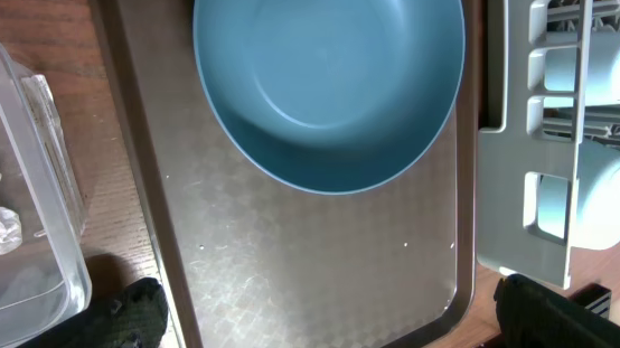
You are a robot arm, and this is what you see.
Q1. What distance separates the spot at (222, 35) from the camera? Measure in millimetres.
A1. 238 mm.

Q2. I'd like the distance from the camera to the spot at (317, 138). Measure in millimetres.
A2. 290 mm.

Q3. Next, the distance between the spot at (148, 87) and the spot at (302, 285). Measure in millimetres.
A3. 201 mm.

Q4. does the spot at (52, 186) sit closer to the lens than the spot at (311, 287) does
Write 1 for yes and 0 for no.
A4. 1

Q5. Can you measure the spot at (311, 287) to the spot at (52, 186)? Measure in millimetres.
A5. 227 mm.

